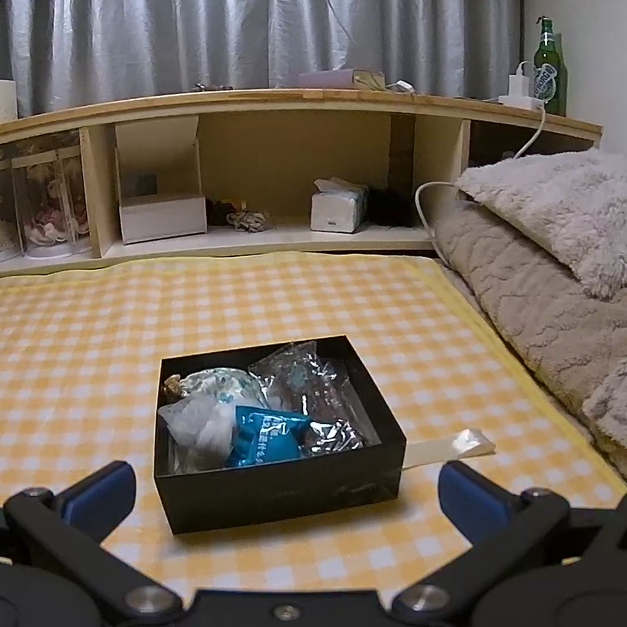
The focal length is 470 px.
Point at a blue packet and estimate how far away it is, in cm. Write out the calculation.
Location: (266, 435)
Endpoints: (235, 436), (301, 445)
Apparent size = √((301 - 235)² + (445 - 436)²) = 67 px
Actual size ≈ 5.4 cm
Distance from the camera = focal length × actual size / apparent size = 470 × 5.4 / 67 = 37.9 cm
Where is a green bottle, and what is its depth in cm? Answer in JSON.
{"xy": [549, 66], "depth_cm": 81.8}
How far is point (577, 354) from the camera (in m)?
0.47
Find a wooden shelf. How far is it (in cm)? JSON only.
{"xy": [218, 101], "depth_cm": 69.7}
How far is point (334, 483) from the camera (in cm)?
35.6
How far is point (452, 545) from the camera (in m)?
0.33
